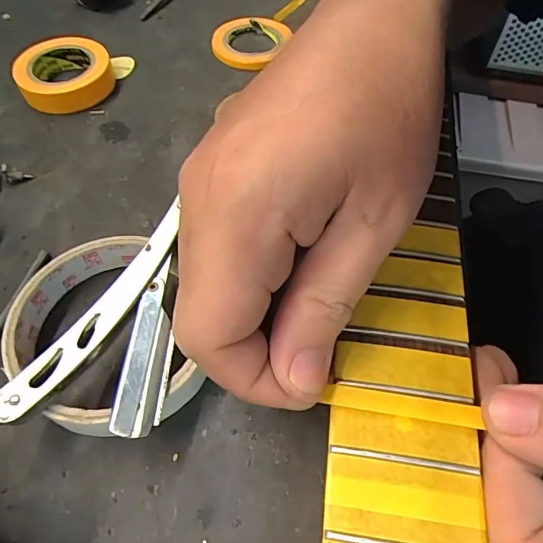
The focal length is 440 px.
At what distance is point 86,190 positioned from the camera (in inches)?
9.61

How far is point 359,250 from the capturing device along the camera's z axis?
138mm

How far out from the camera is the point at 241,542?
0.15 m

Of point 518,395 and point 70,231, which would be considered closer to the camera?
point 518,395

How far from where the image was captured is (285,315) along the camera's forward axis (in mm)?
143

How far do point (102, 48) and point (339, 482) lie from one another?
0.30m

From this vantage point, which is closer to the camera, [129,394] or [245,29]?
[129,394]

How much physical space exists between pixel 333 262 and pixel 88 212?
155 mm

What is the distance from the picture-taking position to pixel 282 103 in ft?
0.42

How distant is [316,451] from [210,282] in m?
0.09

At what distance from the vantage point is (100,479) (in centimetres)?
16.3

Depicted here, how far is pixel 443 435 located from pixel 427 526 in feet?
0.09

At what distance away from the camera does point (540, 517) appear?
0.412 feet

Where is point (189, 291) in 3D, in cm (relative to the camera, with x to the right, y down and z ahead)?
(-2.4, 0.6, 12.7)

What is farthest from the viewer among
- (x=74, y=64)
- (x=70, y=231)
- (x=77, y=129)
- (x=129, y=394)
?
(x=74, y=64)

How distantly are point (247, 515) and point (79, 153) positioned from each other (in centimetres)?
21.6

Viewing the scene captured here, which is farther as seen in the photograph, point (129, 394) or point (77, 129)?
point (77, 129)

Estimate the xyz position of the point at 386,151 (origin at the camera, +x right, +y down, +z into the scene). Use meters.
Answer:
(0.034, -0.036, 0.130)

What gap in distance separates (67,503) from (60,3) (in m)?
0.38

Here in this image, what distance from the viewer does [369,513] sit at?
13.4 cm

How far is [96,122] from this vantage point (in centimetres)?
27.7

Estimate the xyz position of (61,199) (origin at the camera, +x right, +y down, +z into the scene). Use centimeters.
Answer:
(-11.4, -3.9, 24.0)

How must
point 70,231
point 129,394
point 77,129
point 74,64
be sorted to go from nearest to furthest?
point 129,394, point 70,231, point 77,129, point 74,64
